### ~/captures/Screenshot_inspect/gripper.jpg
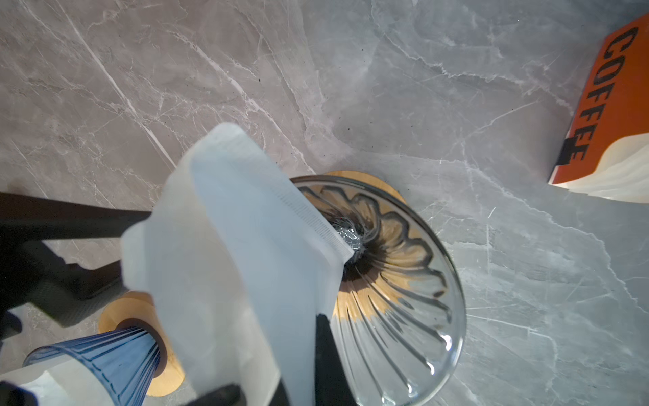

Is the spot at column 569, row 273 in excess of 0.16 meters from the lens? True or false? True.
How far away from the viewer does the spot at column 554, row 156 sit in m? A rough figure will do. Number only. 0.22
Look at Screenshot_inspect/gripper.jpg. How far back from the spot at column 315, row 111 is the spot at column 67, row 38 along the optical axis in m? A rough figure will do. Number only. 0.05
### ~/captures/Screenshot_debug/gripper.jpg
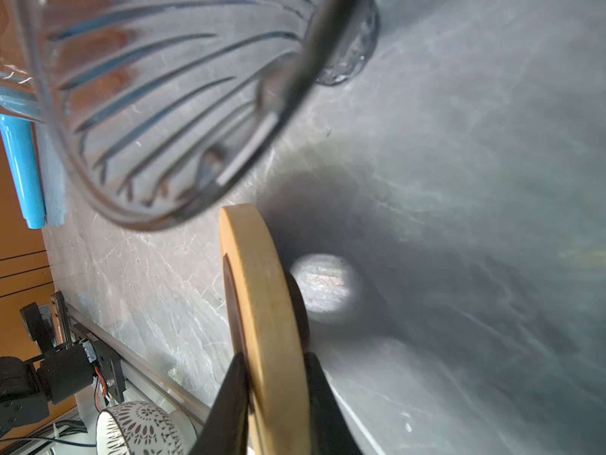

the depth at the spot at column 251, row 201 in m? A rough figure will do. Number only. 0.14
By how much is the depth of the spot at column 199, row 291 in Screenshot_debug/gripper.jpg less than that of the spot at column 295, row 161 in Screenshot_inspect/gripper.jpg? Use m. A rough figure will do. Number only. 0.08
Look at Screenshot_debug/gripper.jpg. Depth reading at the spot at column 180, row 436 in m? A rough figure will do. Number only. 0.22
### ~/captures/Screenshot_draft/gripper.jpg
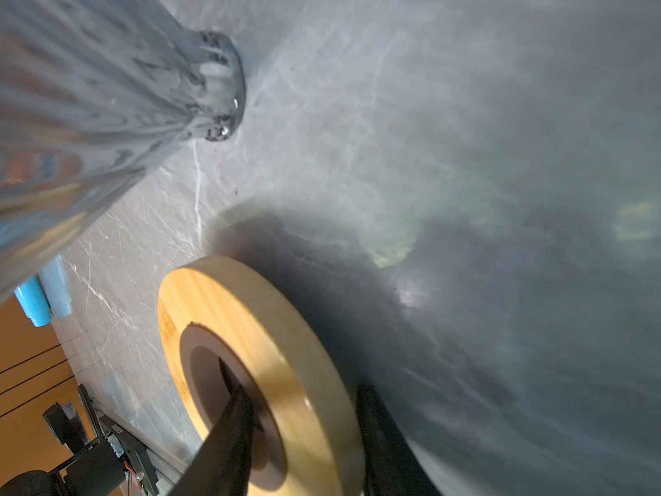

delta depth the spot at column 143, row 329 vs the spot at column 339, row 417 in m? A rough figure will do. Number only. 0.14
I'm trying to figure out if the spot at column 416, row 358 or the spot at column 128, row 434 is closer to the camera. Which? spot at column 416, row 358
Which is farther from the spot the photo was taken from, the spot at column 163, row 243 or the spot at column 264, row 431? spot at column 163, row 243
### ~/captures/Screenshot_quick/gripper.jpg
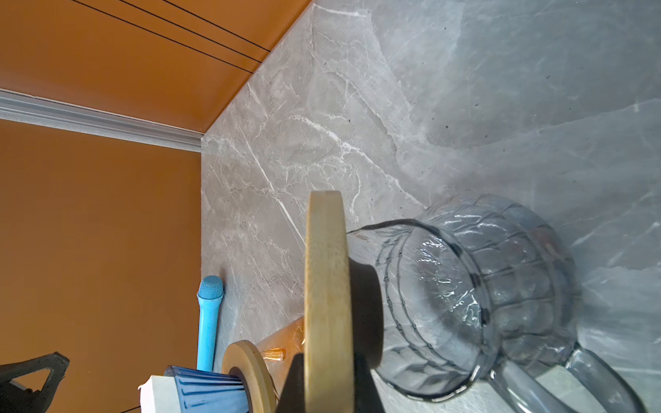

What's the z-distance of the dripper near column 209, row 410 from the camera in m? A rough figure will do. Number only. 0.21
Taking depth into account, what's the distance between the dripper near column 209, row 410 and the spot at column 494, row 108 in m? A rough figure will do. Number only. 0.29
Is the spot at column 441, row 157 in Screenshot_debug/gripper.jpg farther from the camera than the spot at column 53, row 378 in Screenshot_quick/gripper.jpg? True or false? False.
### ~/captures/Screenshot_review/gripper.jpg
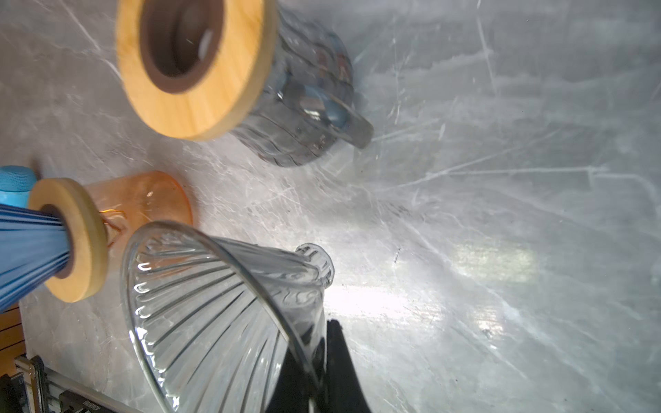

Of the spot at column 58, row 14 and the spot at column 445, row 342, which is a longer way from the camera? spot at column 58, row 14
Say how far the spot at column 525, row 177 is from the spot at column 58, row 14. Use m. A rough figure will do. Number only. 0.61
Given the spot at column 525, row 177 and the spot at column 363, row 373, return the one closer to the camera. spot at column 525, row 177
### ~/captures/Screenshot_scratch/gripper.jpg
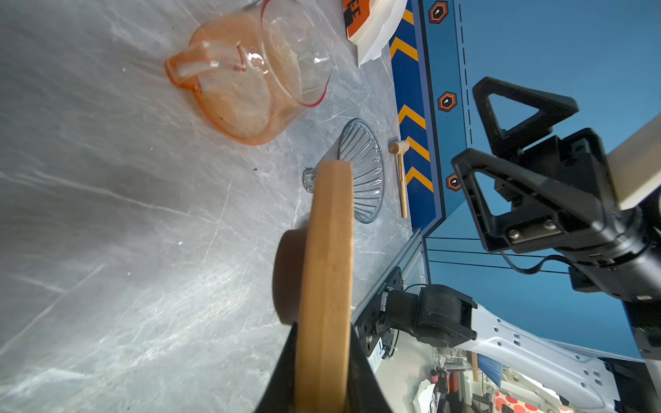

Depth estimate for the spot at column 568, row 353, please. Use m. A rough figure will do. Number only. 0.35
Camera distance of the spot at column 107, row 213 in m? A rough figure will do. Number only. 0.15
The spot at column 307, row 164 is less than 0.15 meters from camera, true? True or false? False.
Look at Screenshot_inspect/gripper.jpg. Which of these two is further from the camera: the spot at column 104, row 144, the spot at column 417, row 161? spot at column 104, row 144
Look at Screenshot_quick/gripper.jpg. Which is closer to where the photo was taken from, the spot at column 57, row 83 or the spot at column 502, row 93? spot at column 502, row 93
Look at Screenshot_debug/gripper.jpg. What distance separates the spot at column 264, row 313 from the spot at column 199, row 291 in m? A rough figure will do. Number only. 0.14
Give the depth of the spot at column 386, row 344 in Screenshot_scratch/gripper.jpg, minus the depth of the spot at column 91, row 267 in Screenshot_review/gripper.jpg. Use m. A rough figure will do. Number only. 0.29
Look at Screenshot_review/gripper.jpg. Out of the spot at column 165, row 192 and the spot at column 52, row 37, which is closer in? spot at column 165, row 192
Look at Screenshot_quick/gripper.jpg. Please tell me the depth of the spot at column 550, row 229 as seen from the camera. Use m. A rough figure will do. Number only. 0.15
